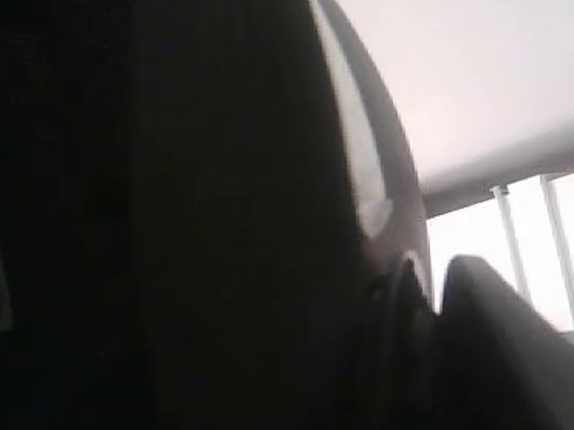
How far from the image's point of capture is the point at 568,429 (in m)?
0.069

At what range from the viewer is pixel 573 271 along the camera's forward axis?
2.889 m

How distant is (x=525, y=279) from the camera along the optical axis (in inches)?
120.48

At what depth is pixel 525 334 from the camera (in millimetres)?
90

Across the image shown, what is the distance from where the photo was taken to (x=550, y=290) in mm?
2968

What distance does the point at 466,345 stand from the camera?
0.101 metres

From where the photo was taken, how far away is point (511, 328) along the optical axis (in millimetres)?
91
